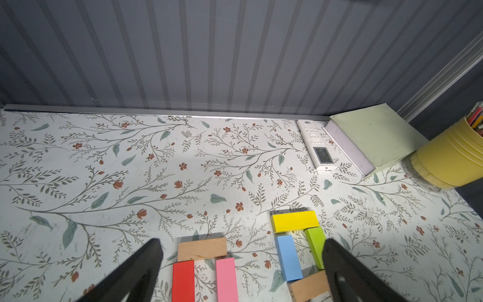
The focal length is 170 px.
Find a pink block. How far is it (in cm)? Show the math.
Location: (227, 290)
Edges: (217, 281), (236, 279)
Size in the image = sqrt((236 - 217)^2 + (281 - 279)^2) = 19 px
Physical size: about 2.8 cm
Distance from the camera = focal length * physical size / size in the image = 170 * 2.8 / 19 = 25.1 cm
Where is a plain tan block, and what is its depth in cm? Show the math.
Location: (200, 250)
Edges: (177, 253), (226, 246)
Size in the image = sqrt((226 - 177)^2 + (253 - 246)^2) = 49 px
Physical size: about 7.4 cm
Distance from the camera = focal length * physical size / size in the image = 170 * 7.4 / 49 = 25.7 cm
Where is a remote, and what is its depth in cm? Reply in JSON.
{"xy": [311, 128], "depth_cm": 48.1}
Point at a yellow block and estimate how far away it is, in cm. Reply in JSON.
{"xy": [299, 220], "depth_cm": 32.1}
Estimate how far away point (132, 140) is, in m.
0.375
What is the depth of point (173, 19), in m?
0.330
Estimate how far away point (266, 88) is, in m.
0.480
